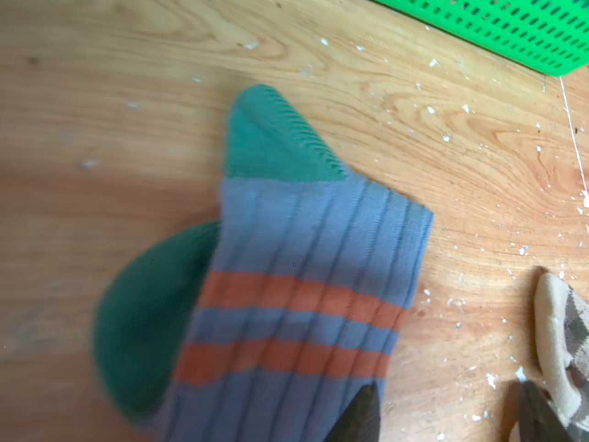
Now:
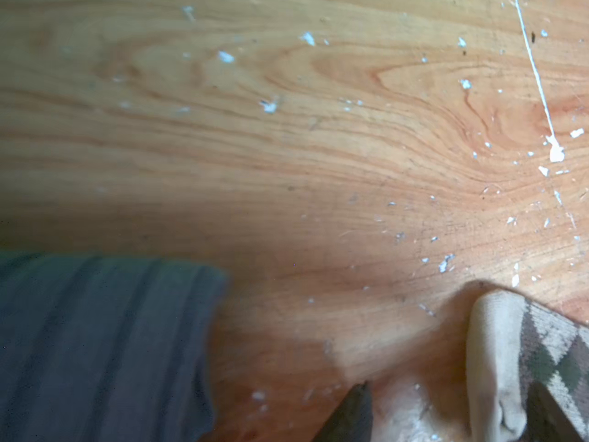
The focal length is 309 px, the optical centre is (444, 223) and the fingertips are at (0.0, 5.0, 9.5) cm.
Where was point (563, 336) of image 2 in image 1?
out of view
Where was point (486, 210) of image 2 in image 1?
[547, 224]
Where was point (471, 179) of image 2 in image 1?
[539, 204]
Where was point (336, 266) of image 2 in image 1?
[468, 232]
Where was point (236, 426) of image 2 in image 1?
[415, 305]
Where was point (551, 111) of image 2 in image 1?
[585, 176]
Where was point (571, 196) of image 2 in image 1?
out of view
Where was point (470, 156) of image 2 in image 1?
[539, 190]
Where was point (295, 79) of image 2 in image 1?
[458, 127]
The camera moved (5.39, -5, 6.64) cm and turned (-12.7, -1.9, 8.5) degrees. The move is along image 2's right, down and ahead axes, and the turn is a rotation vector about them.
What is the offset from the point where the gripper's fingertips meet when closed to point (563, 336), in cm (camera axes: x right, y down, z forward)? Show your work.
Same point in image 1: out of view, so can't triangulate
Estimated depth: about 13.7 cm
Right of the camera: about 5.2 cm
Down from the camera: about 4.7 cm
Offset = (right, down, depth) - fingertips = (5.2, 4.7, 13.7) - (0.0, 5.0, 9.5) = (5.2, -0.3, 4.2) cm
Would closing now pinch that exact spot? no
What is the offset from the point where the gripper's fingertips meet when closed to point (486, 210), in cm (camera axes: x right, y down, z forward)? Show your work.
Same point in image 1: (547, 224)
Lens distortion: small
With the camera's turn undone = (547, 224) rotated by (12.7, 1.9, -8.5) degrees = (556, 137)
Shift in y = 137 - 210 = -73 px
Pixels from centre = 137 - 223 = -86 px
Depth = (focal length * move down - pixels from centre * move ahead) / shift = (309 * (-5) - (-86) * 6.64) / (-73) = (-1545 - (-571.04)) / (-73) = -973.96 / (-73) = 13.3 cm
Right of the camera = (x - centre x) * depth / focal length = (486 - 444) * 13.3 / 309 = 1.8 cm
Down from the camera = (y - centre y) * depth / focal length = (210 - 223) * 13.3 / 309 = -0.6 cm
Offset = (right, down, depth) - fingertips = (1.8, -0.6, 13.3) - (0.0, 5.0, 9.5) = (1.8, -5.6, 3.8) cm
Would closing now pinch that exact spot? no
